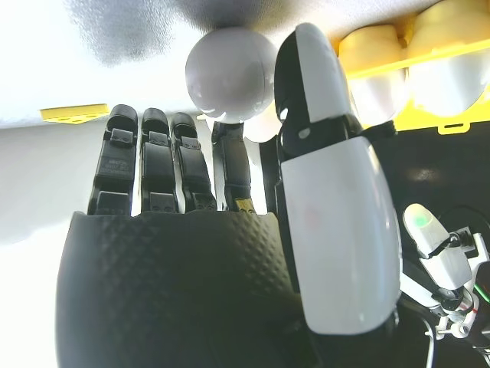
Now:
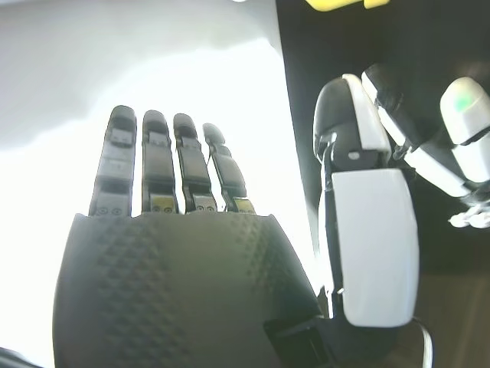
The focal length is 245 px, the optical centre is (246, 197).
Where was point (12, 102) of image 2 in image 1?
[19, 194]
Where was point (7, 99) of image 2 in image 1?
[14, 191]
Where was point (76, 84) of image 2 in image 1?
[81, 182]
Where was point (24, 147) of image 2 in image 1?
[18, 236]
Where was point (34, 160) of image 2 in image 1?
[25, 249]
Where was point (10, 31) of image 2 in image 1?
[33, 136]
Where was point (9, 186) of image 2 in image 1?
out of view
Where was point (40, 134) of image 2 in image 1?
[38, 224]
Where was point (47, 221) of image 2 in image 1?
[23, 311]
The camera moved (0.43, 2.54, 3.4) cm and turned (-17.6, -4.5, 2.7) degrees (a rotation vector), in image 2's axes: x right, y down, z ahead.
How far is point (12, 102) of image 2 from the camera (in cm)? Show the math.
Same point in image 1: (19, 194)
Lens distortion: too large to triangulate
Depth ≈ 24.3 cm
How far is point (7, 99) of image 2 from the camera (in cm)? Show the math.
Same point in image 1: (14, 191)
Lens distortion: too large to triangulate
Depth ≈ 24.0 cm
